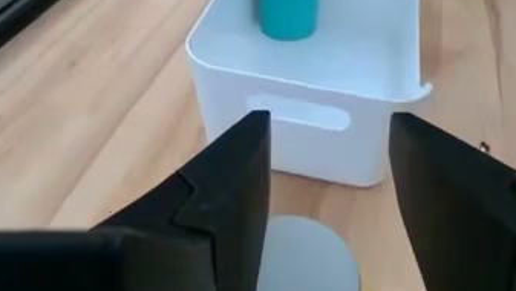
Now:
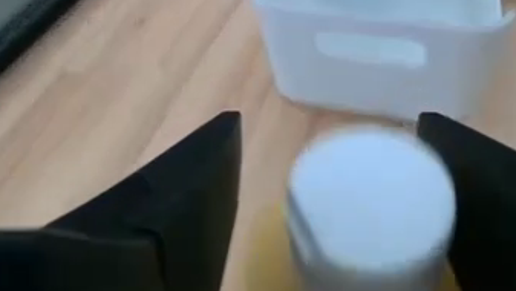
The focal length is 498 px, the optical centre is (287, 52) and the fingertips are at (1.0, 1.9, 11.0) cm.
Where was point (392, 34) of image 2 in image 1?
[321, 97]
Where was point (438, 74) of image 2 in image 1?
[360, 141]
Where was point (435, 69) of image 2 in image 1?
[358, 136]
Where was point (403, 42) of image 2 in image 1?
[330, 106]
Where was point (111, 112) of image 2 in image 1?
[33, 158]
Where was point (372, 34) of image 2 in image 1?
[302, 98]
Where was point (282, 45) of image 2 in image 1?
[215, 101]
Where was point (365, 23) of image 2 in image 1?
[296, 87]
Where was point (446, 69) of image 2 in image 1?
[368, 137]
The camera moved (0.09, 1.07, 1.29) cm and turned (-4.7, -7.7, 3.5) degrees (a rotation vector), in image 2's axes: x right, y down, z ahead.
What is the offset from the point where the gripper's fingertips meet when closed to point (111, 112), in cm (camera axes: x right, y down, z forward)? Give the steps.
In image 1: (33, 158)
Lens distortion: small, but there's too little parallax to triangulate reliably
Depth ≈ 31.6 cm
Right of the camera ≈ -11.3 cm
Down from the camera ≈ 3.9 cm
Offset = (right, down, depth) - fingertips = (-11.3, 3.9, 31.6) - (1.0, 1.9, 11.0) = (-12.3, 2.0, 20.6) cm
Would closing now pinch that exact spot? no
